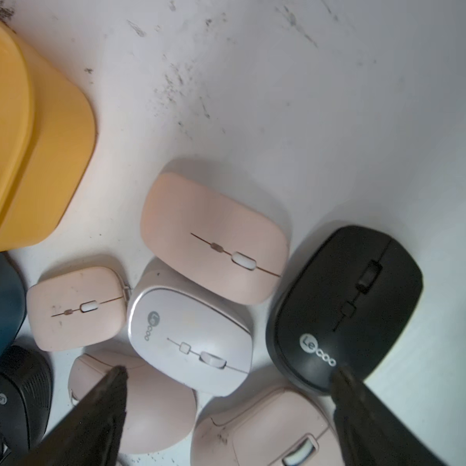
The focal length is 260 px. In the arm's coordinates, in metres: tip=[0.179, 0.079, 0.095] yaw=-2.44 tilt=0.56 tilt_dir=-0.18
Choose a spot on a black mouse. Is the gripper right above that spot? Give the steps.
Black mouse: at (348, 306)
Where the gripper would land: (270, 319)
Error right in the picture ≈ 0.041 m
Error up in the picture ≈ 0.013 m
Picture right, in the arm's axes = (cos(yaw), sin(yaw)) = (cos(-2.44), sin(-2.44)) = (-0.764, -0.645)
Picture up, in the arm's axes = (-sin(yaw), cos(yaw)) = (0.645, -0.764)
Move = error right × picture right + error up × picture up = 0.041 × (-0.764, -0.645) + 0.013 × (0.645, -0.764) = (-0.023, -0.036) m
Goal = tip + move = (0.179, 0.079) + (-0.023, -0.036) = (0.156, 0.043) m
Distance to move = √((-0.023)² + (-0.036)²) = 0.043 m
Lined up (within 0.02 m)? 0.043 ≥ 0.02, so no
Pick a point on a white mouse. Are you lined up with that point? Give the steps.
White mouse: at (189, 334)
Where the gripper would land: (270, 319)
Error right in the picture ≈ -0.051 m
Error up in the picture ≈ -0.016 m
Picture right, in the arm's axes = (cos(yaw), sin(yaw)) = (cos(-2.44), sin(-2.44)) = (-0.764, -0.645)
Picture up, in the arm's axes = (-sin(yaw), cos(yaw)) = (0.645, -0.764)
Move = error right × picture right + error up × picture up = -0.051 × (-0.764, -0.645) + (-0.016) × (0.645, -0.764) = (0.029, 0.045) m
Goal = tip + move = (0.179, 0.079) + (0.029, 0.045) = (0.208, 0.124) m
Distance to move = √(0.029² + 0.045²) = 0.054 m
Lined up (within 0.02 m)? 0.054 ≥ 0.02, so no
